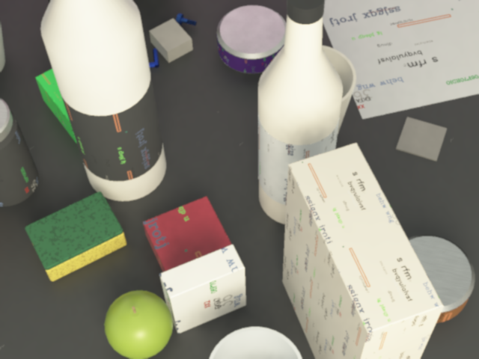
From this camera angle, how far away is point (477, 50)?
1014 millimetres

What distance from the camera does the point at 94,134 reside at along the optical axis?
31.80 inches

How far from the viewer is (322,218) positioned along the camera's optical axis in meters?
0.642

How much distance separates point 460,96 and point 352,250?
419 mm

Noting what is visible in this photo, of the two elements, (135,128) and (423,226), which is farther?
(423,226)

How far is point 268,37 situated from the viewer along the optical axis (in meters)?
0.987

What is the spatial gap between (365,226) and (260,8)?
45.2 centimetres

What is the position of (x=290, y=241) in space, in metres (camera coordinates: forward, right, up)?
(0.753, 0.046, -0.056)

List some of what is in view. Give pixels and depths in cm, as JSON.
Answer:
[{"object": "box", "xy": [352, 263], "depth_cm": 62.1}, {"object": "can", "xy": [250, 38], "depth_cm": 98.6}]

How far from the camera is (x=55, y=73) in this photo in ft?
2.490

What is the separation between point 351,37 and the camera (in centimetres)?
103.0

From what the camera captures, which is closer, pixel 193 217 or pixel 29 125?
pixel 193 217

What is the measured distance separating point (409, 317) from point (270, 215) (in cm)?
31.5

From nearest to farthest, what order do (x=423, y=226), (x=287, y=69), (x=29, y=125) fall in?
1. (x=287, y=69)
2. (x=423, y=226)
3. (x=29, y=125)

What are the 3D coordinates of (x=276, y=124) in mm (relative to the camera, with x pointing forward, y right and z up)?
(749, 33, 49)

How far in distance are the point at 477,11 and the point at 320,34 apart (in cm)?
44.1

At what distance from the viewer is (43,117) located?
38.36 inches

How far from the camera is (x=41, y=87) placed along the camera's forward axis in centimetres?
95.2
